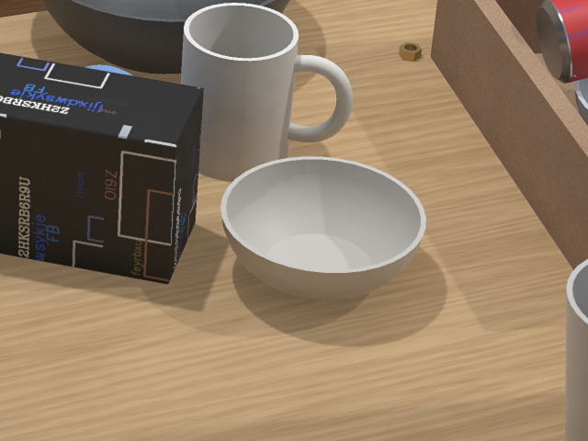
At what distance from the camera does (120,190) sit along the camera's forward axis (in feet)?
4.444

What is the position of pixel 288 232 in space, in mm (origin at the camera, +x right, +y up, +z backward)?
(-3, -7, -1426)

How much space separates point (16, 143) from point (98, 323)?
11.0cm

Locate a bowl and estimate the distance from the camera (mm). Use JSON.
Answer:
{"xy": [322, 226], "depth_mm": 1431}

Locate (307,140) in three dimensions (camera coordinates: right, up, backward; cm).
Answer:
(0.8, 4.9, -148.6)

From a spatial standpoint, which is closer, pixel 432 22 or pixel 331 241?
pixel 331 241

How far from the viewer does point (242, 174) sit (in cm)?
147.5

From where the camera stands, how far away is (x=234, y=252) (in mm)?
1371

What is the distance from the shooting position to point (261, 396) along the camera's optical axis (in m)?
1.307

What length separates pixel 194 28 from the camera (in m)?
1.472

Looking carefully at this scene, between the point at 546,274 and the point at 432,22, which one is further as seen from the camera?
the point at 432,22

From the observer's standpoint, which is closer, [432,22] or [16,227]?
[16,227]

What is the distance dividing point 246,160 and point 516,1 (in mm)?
241

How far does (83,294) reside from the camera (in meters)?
1.371

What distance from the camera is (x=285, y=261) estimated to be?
140.5 cm

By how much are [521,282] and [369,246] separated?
0.296 ft

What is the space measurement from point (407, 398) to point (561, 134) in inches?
8.03

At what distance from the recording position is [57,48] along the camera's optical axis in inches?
62.65

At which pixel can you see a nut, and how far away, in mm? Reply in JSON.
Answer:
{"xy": [410, 51], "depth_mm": 1608}
